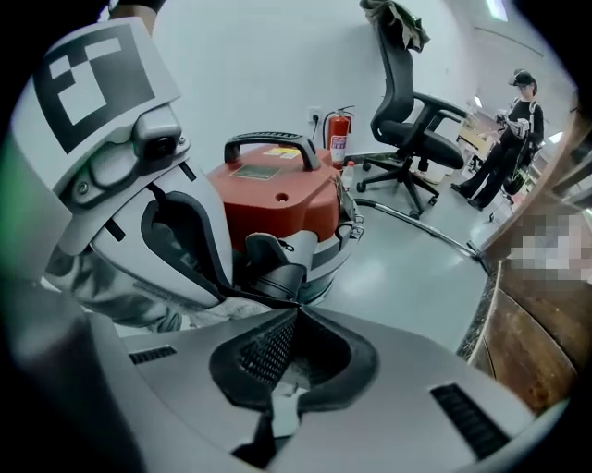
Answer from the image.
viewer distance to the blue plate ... can't see any blue plate
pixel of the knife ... no knife in view
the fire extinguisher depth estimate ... 75.8 cm
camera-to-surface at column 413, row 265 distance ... 51.1 cm
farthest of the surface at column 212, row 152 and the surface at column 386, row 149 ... the surface at column 386, row 149
